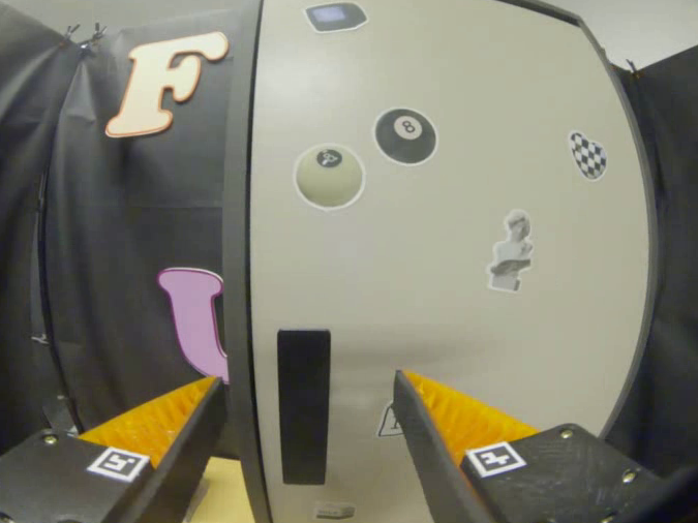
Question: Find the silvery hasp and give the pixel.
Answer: I can't tell, because I don't see any silvery hasp.

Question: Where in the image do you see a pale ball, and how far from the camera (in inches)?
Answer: 330,177, 8.2 inches

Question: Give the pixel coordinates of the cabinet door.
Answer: 474,357

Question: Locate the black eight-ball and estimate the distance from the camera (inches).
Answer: 406,136, 8.4 inches

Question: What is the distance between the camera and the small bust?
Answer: approximately 8.2 inches

